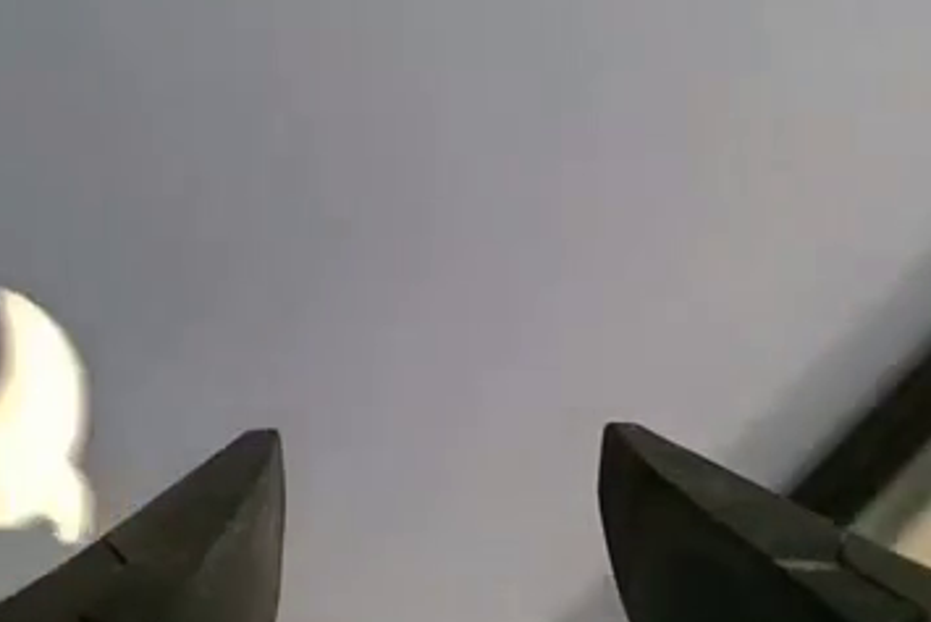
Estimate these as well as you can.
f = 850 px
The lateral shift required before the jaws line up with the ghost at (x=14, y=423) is 6.0 cm left.
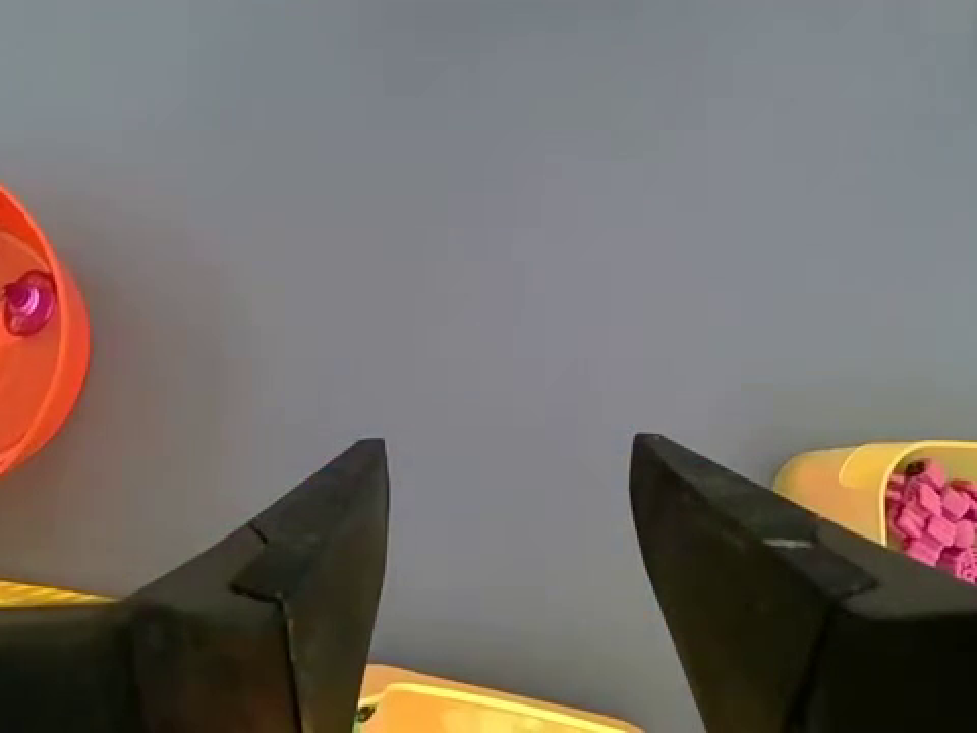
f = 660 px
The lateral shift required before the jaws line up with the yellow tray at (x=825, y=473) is 12.6 cm right.
